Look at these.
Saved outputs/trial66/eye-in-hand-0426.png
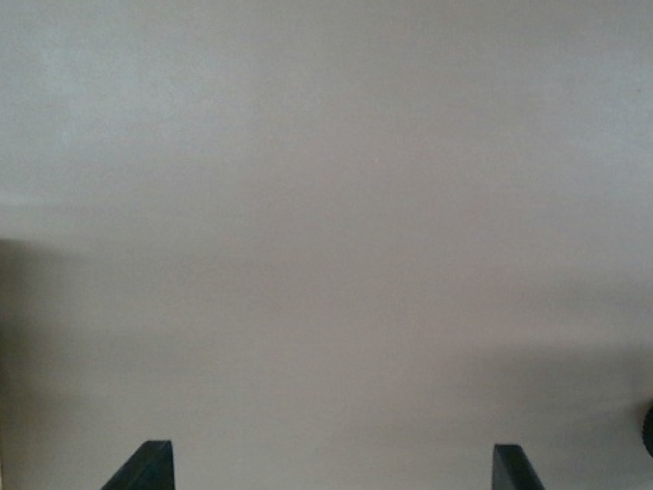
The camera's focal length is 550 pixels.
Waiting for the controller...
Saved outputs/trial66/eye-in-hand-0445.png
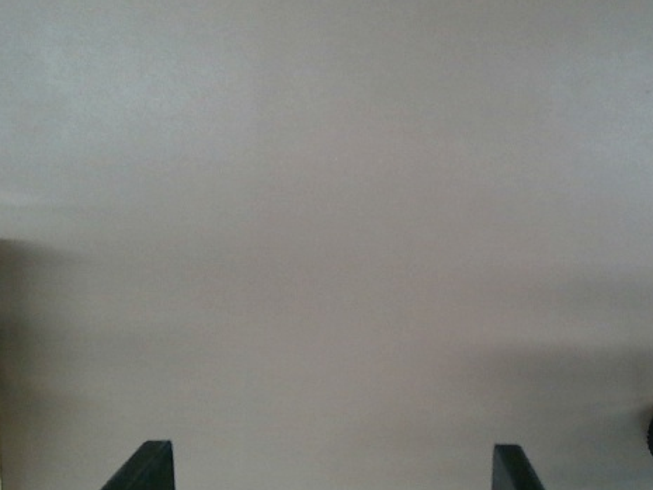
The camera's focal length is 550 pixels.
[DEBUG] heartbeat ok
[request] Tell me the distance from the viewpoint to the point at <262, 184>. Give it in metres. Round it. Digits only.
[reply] 0.54
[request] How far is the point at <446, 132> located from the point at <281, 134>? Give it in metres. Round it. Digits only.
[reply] 0.16
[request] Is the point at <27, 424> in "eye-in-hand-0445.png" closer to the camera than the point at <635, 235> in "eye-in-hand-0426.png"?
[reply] No
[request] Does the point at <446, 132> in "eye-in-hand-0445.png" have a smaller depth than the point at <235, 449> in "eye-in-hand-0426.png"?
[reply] Yes
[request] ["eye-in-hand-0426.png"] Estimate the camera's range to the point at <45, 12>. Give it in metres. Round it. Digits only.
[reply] 0.54
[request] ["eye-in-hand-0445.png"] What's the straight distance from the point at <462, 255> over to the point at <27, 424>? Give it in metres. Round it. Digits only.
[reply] 0.50
